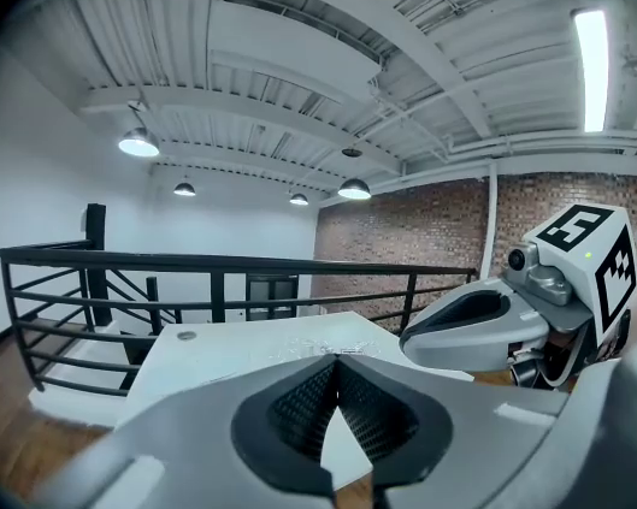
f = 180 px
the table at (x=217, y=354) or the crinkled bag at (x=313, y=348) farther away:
the crinkled bag
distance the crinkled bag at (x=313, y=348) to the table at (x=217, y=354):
0.9 feet
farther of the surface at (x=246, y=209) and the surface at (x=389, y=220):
the surface at (x=246, y=209)
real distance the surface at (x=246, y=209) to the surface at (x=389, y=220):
13.3 feet
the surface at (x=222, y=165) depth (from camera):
14.8 feet
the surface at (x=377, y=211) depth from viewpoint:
13.8 feet
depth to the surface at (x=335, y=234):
18.7 feet
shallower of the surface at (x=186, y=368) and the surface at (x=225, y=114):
the surface at (x=186, y=368)
